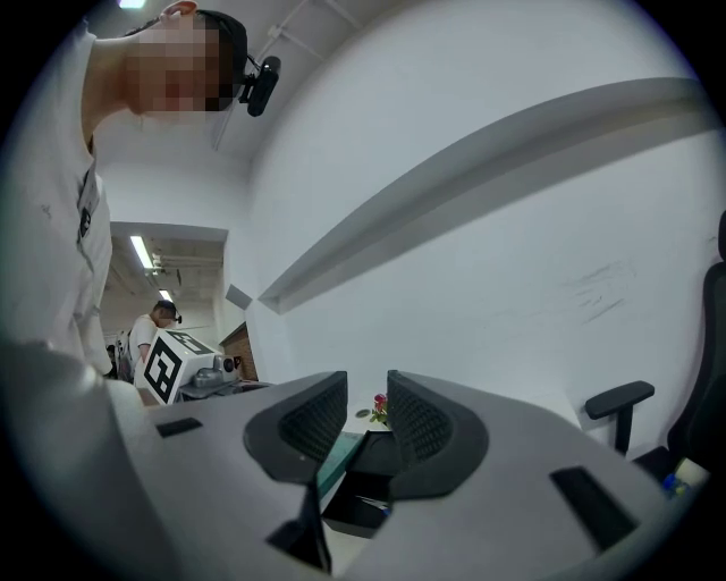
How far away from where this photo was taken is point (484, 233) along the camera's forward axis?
0.406m

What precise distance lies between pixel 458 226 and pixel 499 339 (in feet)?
1.125

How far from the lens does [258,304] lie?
1071 mm

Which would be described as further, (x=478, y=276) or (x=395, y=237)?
(x=395, y=237)

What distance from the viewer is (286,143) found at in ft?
2.801

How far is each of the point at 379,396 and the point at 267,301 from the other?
3.310 feet

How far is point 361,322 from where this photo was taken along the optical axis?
0.692 m

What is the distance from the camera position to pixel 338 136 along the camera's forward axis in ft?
1.800

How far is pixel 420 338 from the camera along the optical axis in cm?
54.0

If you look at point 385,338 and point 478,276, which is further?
point 385,338

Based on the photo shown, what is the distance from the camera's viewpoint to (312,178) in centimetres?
64.5

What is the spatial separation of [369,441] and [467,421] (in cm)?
43.1

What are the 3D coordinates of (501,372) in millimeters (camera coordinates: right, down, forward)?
(389, 239, 381)

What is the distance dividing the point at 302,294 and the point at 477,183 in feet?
3.109

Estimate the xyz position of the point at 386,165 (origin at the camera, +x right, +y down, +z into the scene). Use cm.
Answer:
(6.1, -34.8, 42.0)

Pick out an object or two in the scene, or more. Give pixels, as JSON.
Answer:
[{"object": "box", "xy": [364, 499]}]

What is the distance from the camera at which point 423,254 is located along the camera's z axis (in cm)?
52.2

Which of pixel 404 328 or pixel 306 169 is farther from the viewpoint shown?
pixel 306 169
